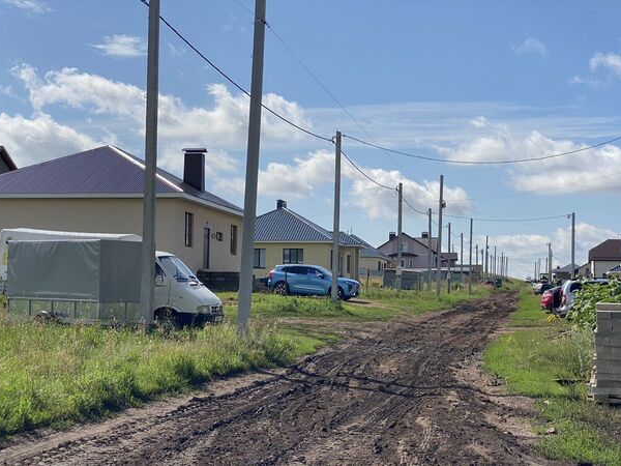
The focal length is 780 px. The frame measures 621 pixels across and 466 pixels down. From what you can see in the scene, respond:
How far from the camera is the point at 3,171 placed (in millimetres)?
59500

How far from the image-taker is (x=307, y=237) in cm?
5225

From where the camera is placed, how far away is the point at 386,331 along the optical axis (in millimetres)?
22392

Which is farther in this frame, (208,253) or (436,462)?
(208,253)

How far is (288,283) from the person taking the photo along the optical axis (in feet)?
115

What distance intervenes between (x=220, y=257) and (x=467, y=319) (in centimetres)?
1191

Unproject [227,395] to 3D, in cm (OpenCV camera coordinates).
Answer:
(-115, 224, 1080)

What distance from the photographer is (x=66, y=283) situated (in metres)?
17.1

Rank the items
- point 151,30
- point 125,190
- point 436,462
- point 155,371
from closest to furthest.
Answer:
point 436,462, point 155,371, point 151,30, point 125,190

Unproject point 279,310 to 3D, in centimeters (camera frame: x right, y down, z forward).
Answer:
(-104, 263, 2655)

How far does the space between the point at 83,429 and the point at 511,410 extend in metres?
5.49

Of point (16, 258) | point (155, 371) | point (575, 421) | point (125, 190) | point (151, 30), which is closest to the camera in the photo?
point (575, 421)

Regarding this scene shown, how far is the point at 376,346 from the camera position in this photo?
1810 cm

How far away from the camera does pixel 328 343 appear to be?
59.4 ft

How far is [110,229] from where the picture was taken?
3155 centimetres

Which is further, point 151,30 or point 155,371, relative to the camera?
point 151,30

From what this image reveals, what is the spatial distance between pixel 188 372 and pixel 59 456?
4500 millimetres

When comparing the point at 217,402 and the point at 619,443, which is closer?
the point at 619,443

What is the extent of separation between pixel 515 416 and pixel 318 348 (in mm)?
7441

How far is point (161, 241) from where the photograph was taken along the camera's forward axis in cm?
3063

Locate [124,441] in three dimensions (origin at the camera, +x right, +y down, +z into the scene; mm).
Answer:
(-1870, 2100, 7864)

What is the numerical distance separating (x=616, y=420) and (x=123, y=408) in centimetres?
606

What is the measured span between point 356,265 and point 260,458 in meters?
52.8
